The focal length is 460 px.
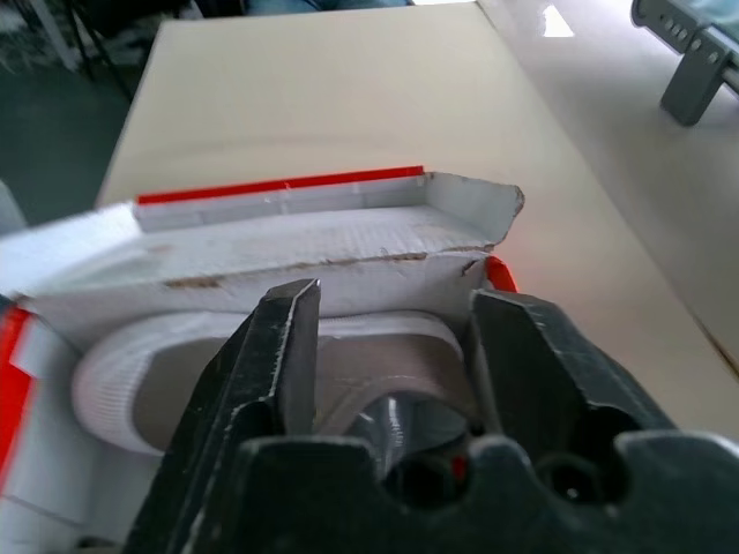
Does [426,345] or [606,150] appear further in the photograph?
[606,150]

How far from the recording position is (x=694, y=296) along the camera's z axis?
0.893ft

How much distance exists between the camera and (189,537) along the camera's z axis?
0.057 m

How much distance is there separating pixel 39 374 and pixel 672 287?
0.325 metres

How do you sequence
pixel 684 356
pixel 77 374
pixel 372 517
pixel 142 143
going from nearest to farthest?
pixel 372 517 → pixel 77 374 → pixel 684 356 → pixel 142 143

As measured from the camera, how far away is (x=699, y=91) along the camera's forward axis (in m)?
0.340

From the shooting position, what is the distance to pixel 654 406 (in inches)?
2.61

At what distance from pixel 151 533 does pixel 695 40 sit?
1.452 feet

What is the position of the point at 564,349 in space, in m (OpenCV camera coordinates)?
(0.031, 0.011, 0.071)

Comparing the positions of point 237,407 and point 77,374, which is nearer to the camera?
point 237,407

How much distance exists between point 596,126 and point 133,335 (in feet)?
1.245

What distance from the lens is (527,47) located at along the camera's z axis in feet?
1.507

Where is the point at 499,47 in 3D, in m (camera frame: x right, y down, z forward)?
(0.139, -0.234, 0.460)

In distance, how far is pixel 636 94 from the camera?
40.4cm

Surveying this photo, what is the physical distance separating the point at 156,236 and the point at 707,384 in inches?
11.38

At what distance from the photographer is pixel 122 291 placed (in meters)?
0.165

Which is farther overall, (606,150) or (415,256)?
(606,150)

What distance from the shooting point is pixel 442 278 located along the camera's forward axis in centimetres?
18.0

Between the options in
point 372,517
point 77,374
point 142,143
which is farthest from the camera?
point 142,143

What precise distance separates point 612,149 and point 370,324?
29.1 centimetres

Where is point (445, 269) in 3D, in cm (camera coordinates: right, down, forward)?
(3.2, -0.3, 17.8)

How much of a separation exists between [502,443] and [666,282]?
0.898 ft

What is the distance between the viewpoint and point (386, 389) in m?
0.152
